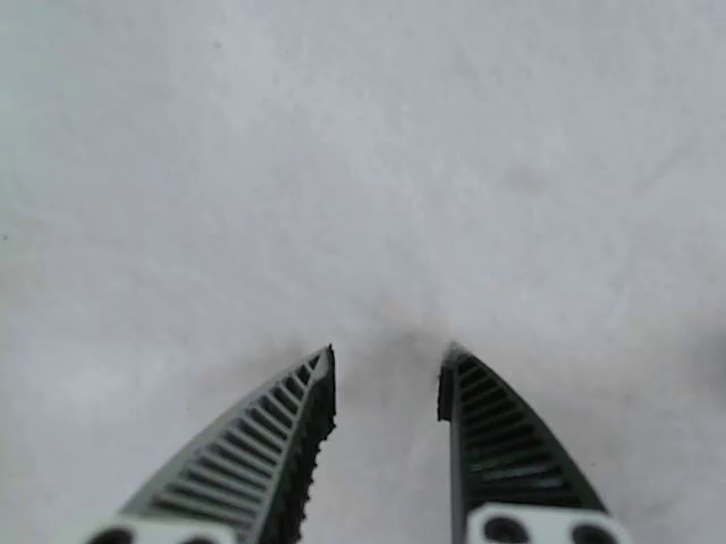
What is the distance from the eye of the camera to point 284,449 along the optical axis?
91 mm

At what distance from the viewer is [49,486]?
0.119 metres

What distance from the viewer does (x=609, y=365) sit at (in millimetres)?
112

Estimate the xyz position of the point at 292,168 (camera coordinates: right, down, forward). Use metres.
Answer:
(-0.012, -0.019, 0.103)

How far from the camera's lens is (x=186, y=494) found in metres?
0.084

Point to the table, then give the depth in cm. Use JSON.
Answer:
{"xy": [363, 136], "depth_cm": 10.2}

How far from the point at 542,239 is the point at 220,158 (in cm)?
6.7

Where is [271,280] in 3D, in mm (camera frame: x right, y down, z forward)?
(-17, 3, 108)

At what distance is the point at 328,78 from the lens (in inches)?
3.92

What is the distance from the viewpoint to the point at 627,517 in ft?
0.394

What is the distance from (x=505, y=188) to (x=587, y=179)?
0.016m

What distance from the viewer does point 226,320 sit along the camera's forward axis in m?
0.110

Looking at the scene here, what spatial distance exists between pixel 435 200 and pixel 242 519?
6.7cm

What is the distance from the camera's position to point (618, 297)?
10.9cm

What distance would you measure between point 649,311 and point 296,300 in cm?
7.5
